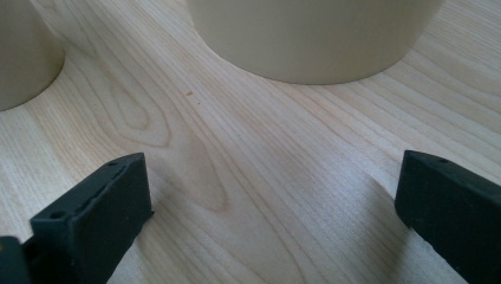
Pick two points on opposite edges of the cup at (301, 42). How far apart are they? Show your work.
True size ≈ 10.0 cm
Edges: (206, 42), (414, 42)
Size in the image = 414 - 206 = 208 px
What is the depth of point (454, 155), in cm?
10.5
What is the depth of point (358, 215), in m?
0.09
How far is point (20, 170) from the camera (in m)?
0.10
